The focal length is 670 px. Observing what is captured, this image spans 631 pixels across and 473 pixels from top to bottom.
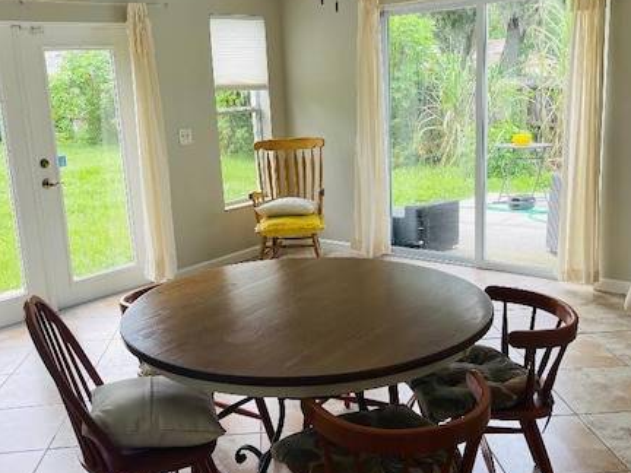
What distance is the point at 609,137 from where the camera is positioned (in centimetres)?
441

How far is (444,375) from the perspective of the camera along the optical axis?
2.26 meters

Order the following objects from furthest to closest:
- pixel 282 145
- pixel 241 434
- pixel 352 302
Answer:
1. pixel 282 145
2. pixel 241 434
3. pixel 352 302

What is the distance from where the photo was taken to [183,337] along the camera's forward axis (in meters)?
2.01

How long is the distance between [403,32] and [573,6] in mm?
1378

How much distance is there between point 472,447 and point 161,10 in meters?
4.20

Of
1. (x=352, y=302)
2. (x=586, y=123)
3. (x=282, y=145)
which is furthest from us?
(x=282, y=145)

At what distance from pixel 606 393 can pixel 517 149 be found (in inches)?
88.0

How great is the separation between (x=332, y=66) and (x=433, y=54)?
86 centimetres

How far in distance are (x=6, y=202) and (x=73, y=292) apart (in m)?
0.83

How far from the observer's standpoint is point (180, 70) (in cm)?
507

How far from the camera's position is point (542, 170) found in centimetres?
490

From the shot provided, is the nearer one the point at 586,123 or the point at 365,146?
the point at 586,123

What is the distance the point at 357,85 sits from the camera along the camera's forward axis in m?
5.37

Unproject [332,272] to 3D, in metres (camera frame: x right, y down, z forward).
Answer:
(0.07, 0.14, 2.68)

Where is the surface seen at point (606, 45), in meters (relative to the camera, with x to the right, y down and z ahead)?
(1.84, -1.20, 4.32)

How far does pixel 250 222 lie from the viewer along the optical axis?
5863 millimetres

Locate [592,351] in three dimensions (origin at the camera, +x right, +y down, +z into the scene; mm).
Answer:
(1483, 616, 3671)

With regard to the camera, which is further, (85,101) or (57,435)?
(85,101)

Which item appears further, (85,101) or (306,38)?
(306,38)

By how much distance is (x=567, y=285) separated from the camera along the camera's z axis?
473cm

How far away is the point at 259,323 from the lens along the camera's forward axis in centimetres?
212

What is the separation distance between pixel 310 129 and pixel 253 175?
0.65 meters
